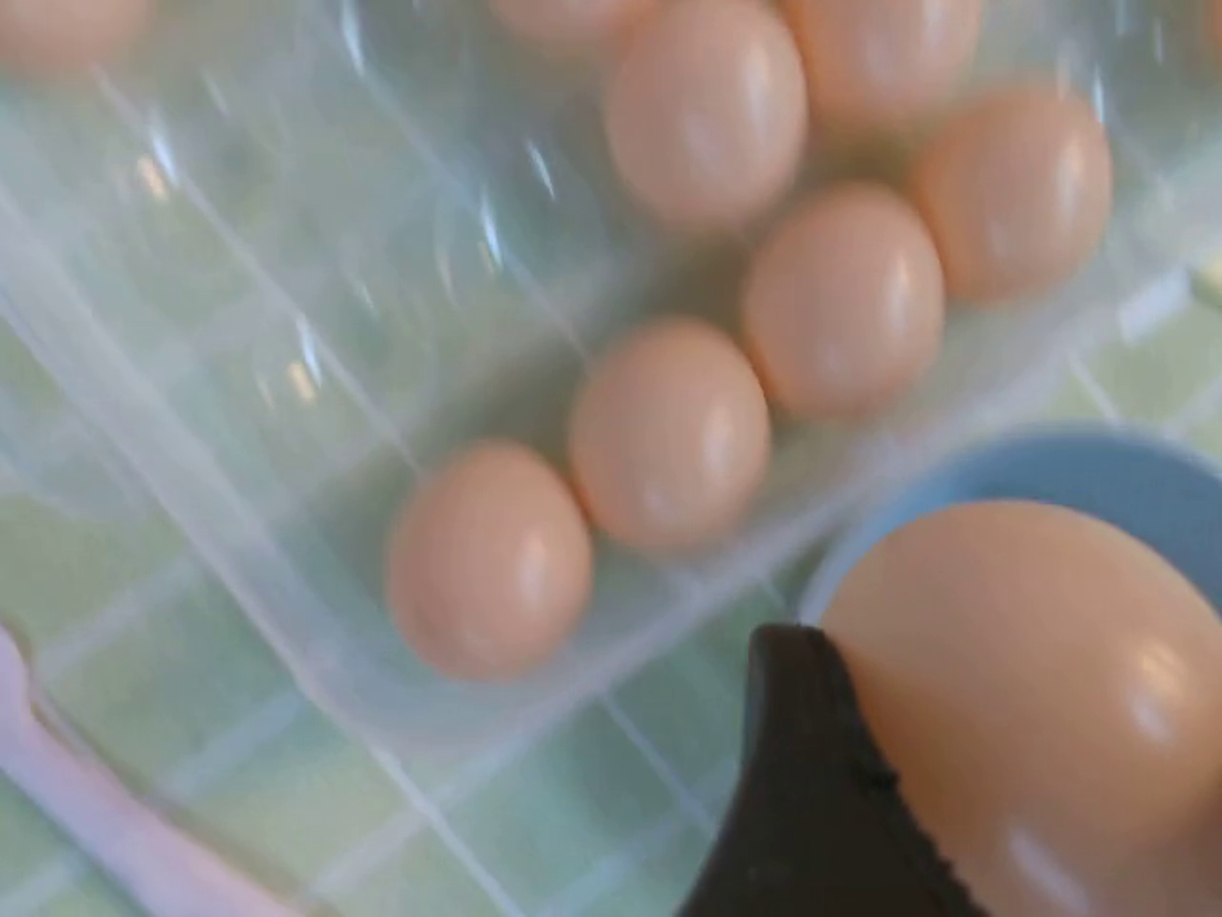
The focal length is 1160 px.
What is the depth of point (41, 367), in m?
0.256
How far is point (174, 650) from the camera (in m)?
0.258
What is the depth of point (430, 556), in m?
0.226
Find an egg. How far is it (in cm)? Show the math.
Location: (489, 554)
Endpoints: (411, 646), (568, 489)
Size in the image = √((568 − 411)² + (646 − 489)²) = 222 px
Real size ≈ 4.4 cm
Distance = focal length × real size ÷ size in the image = 1160 × 4.4 ÷ 222 = 23.0 cm
